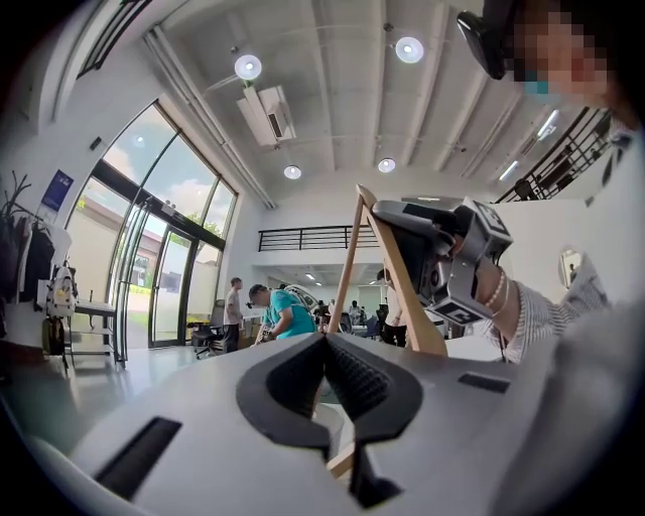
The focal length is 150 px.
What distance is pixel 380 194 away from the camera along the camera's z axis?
5189mm

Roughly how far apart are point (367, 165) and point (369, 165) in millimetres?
79

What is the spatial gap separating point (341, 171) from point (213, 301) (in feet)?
20.453

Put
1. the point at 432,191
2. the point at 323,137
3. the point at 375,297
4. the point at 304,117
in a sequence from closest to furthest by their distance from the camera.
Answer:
1. the point at 304,117
2. the point at 323,137
3. the point at 432,191
4. the point at 375,297

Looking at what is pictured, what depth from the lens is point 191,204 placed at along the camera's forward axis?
9.435ft

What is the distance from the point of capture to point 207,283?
329.2 centimetres

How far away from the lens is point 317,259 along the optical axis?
4.597 meters

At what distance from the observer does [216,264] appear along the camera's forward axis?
3.667m

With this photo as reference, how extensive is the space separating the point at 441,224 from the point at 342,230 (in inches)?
193.50

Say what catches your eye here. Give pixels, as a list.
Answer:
- teal shirt [282, 312]
- hanger [403, 286]

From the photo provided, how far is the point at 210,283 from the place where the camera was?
338.7 centimetres

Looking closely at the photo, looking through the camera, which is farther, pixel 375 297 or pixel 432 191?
pixel 375 297

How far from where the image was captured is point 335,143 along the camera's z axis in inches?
175.89

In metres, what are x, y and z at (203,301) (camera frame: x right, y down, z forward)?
(-2.867, 1.101, 3.093)

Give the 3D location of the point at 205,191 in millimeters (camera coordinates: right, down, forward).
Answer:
(-3034, -1704, 3255)

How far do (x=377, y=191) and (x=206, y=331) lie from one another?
21.226ft

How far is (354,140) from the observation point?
14.161ft
